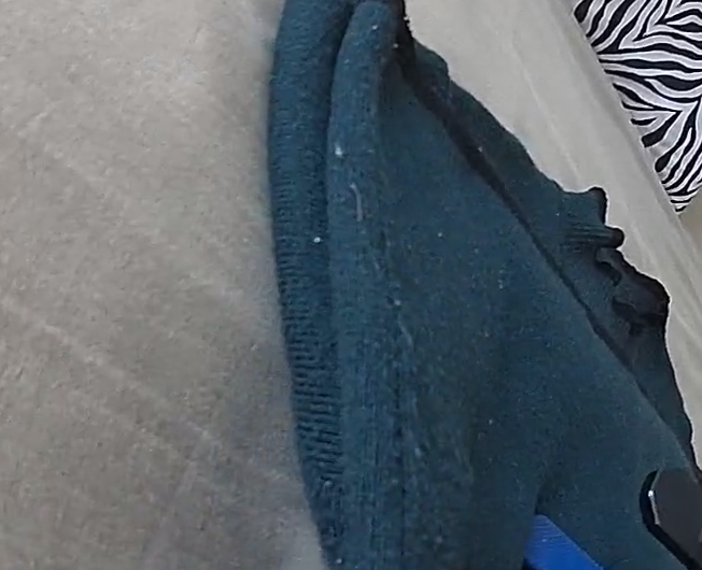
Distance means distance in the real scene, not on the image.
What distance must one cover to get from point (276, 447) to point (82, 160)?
0.06 meters

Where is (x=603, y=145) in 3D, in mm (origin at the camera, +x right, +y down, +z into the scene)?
(193, -115, 483)

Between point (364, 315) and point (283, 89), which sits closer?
point (364, 315)

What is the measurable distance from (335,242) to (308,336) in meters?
0.02

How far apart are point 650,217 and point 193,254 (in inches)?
21.72

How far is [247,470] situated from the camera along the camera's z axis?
0.368ft

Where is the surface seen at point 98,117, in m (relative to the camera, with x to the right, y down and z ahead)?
(-0.043, -0.030, 0.105)

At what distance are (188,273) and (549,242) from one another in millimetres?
194

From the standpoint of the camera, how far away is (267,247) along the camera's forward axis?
13.1cm

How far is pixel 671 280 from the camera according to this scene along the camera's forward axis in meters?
0.57

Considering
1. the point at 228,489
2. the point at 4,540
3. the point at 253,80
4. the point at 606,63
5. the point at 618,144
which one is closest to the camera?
the point at 4,540

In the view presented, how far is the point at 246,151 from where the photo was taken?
135mm

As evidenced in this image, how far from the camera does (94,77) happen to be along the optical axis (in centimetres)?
10.6

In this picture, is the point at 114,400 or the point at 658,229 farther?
the point at 658,229

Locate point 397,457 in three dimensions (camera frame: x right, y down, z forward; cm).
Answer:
(0.8, 2.9, 10.8)

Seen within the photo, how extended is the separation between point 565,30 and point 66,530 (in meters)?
0.57

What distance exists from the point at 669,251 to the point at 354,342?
0.58m

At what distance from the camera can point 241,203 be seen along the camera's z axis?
12.8 cm

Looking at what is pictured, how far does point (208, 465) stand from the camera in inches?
4.17

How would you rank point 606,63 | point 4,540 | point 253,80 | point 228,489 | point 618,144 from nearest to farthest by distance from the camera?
point 4,540 → point 228,489 → point 253,80 → point 618,144 → point 606,63

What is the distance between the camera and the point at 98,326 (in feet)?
0.31

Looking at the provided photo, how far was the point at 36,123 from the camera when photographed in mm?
95

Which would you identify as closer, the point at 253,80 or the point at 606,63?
the point at 253,80
